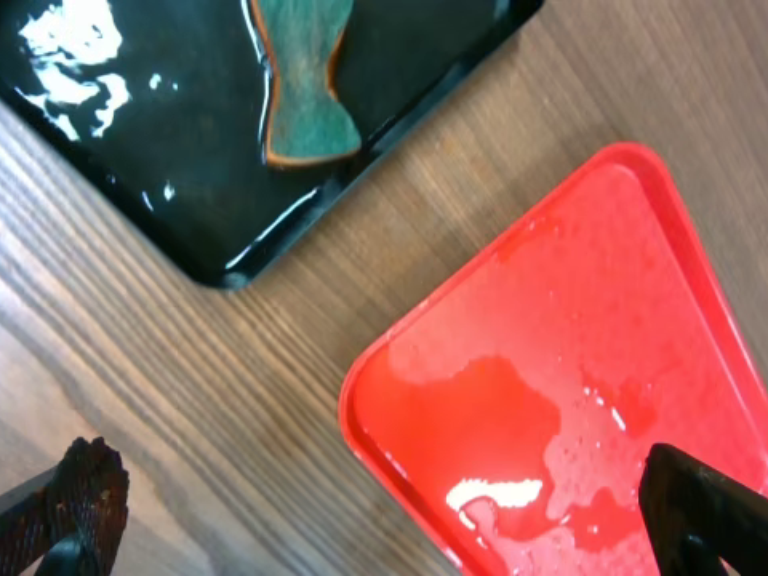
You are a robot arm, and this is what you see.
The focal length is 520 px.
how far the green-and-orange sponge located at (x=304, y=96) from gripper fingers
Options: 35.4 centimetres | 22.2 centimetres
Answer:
22.2 centimetres
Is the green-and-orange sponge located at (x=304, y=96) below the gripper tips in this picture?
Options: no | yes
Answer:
no
